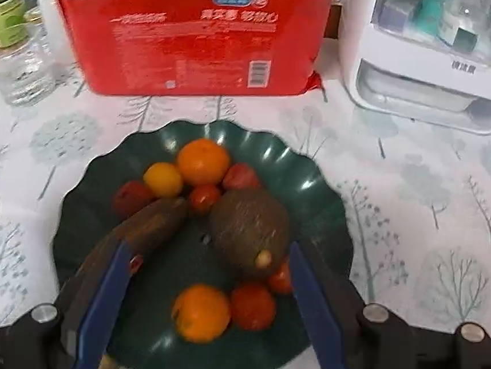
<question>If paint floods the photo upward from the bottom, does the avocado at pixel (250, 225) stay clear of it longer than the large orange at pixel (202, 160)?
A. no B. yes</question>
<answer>A.</answer>
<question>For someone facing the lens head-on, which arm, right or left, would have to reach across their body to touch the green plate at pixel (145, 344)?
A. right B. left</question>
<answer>B.</answer>
